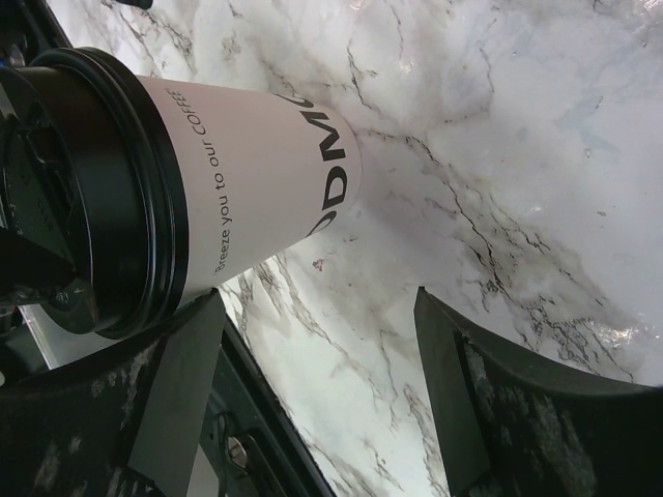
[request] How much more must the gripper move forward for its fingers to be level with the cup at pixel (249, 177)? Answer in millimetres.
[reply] 19 millimetres
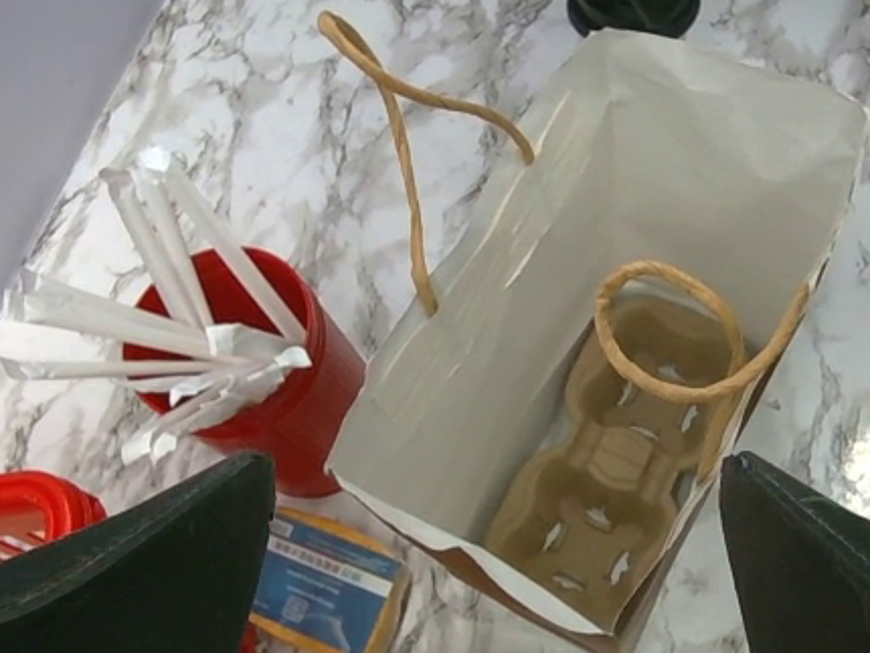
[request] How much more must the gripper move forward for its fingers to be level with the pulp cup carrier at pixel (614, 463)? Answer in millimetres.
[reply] 184 millimetres
